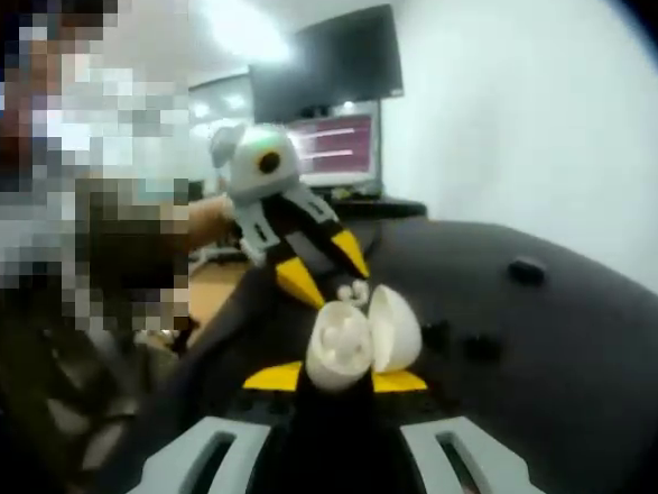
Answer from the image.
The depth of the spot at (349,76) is 0.604 m.
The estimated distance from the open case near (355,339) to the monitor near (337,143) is 0.754 m.
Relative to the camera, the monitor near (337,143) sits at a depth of 0.744 m.
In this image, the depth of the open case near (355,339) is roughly 0.097 m.
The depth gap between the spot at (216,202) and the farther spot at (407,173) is 1.311 m.
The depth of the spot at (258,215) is 0.226 m.
